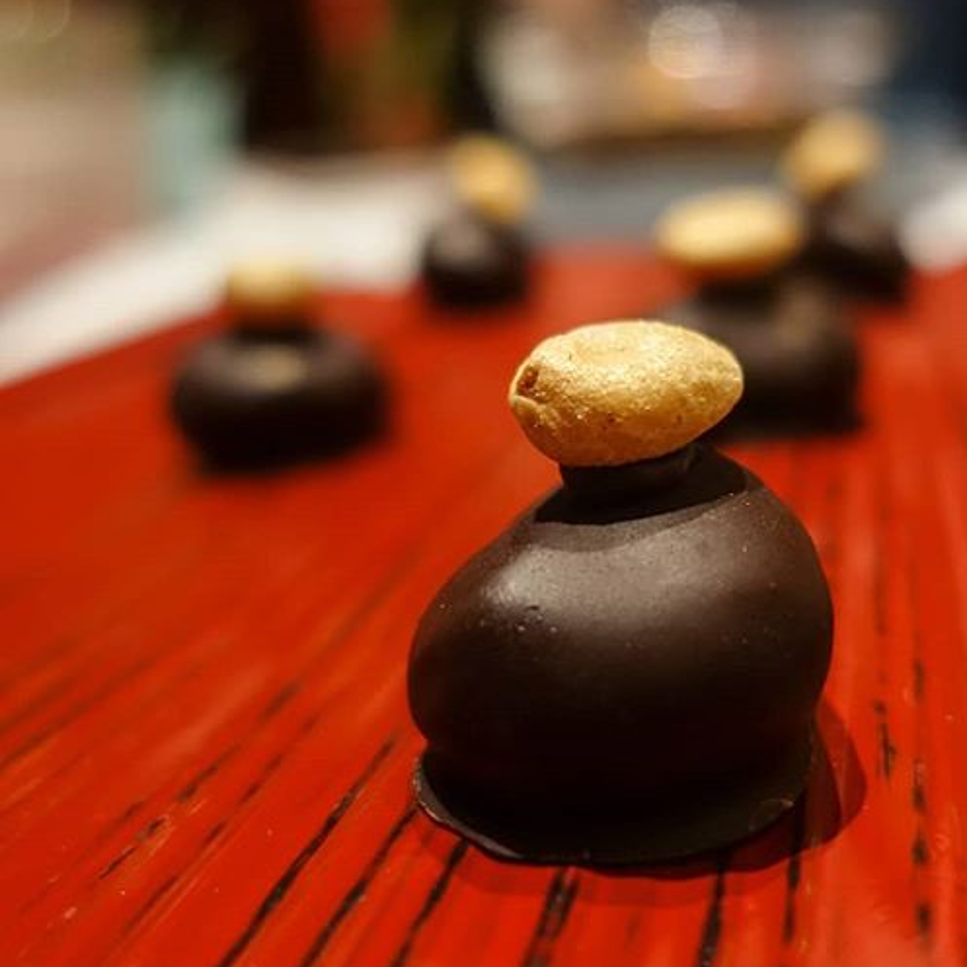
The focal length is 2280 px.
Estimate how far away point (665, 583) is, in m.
0.146
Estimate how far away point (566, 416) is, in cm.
14.7
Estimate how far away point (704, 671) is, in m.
0.143
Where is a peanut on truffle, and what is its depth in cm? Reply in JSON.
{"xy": [622, 392], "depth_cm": 14.7}
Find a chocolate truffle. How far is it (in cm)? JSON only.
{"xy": [626, 624], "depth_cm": 14.4}
